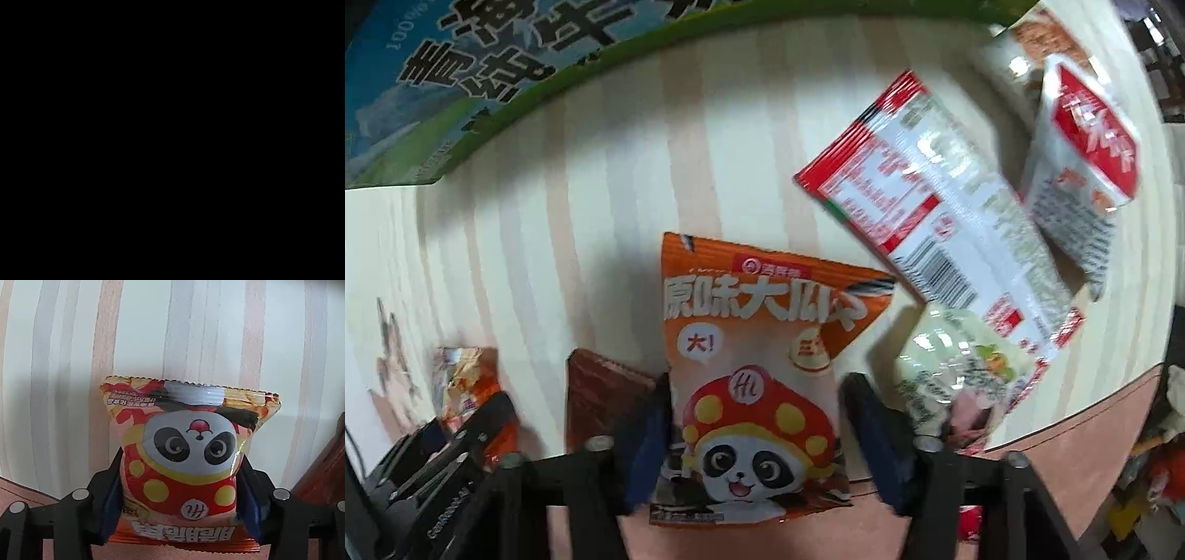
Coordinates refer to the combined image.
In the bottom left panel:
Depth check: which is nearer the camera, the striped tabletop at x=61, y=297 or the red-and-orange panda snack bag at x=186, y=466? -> The red-and-orange panda snack bag
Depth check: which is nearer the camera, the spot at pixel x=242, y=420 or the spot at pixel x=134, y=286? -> The spot at pixel x=242, y=420
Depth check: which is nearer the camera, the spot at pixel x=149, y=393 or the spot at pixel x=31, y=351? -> The spot at pixel x=149, y=393
